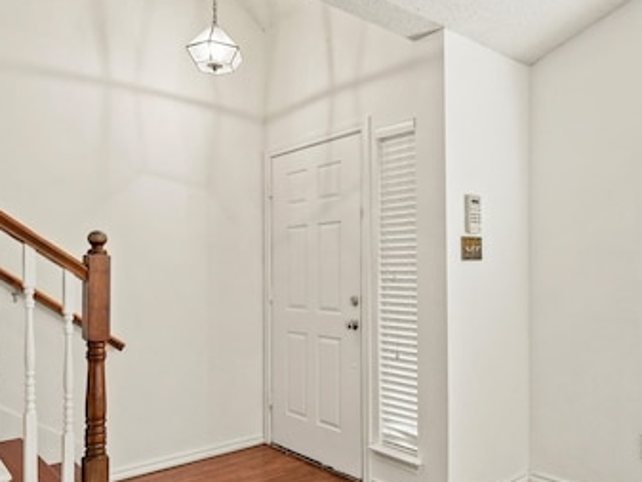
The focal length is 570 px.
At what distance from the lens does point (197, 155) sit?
391cm

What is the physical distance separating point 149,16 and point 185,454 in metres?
2.83

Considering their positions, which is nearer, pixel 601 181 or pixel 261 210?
pixel 601 181

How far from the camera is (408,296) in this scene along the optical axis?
321 cm

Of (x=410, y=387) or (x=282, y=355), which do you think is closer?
(x=410, y=387)

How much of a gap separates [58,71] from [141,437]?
7.36ft

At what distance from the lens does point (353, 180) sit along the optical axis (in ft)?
11.6

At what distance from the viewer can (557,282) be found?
3.30 meters

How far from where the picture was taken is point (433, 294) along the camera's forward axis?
3.01 meters

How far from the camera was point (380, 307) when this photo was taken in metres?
3.35

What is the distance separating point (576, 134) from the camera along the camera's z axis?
3.25 meters

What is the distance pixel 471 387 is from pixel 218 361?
1.78m

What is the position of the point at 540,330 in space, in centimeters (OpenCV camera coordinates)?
(130, 54, 337)

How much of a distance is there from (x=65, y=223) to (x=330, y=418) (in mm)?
1991

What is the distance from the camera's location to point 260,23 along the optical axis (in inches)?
167

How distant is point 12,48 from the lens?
10.6ft

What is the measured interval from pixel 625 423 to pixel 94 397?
263cm

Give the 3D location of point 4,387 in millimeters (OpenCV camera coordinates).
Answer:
(-1713, 801, 3087)

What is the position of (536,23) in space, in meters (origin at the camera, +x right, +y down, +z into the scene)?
(1.14, -1.14, 3.11)

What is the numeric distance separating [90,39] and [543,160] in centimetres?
278
